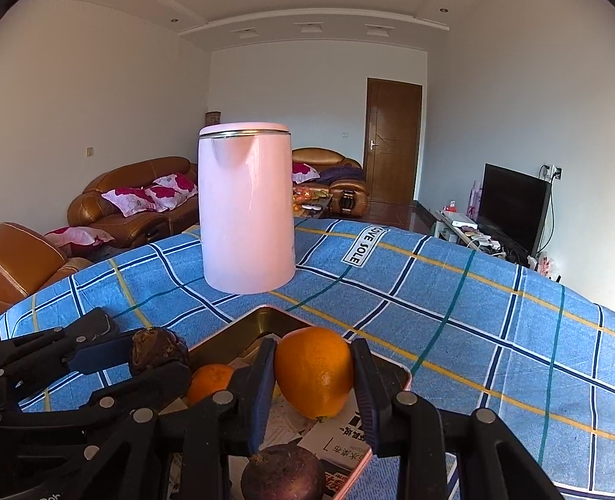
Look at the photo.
**Question:** Relative to point (112, 102), how far back does point (333, 46) sit?
(A) 4.3 ft
(B) 7.5 ft
(C) 13.0 ft
(D) 2.5 ft
**Answer:** (A)

**Question:** How far does point (191, 153) sit from point (112, 102)?
(A) 5.5 ft
(B) 11.6 ft
**Answer:** (A)

**Question:** Point (451, 116) — depth?
(A) 28.7 ft
(B) 8.7 ft
(C) 15.8 ft
**Answer:** (B)

**Question:** What's the range from the camera to point (461, 248)?
(A) 0.7 ft
(B) 1.1 ft
**Answer:** (B)

**Question:** Which of point (233, 56) and point (134, 81) is the camera farther from?
(A) point (233, 56)
(B) point (134, 81)
**Answer:** (A)

**Question:** Point (191, 153) — depth?
(A) 6.1 ft
(B) 24.1 ft
(C) 48.0 ft
(D) 12.1 ft
**Answer:** (D)

**Question:** Measure point (233, 56) to point (461, 248), straight line.
(A) 24.9 ft
(B) 63.3 ft
(C) 39.7 ft
(D) 15.6 ft
**Answer:** (D)

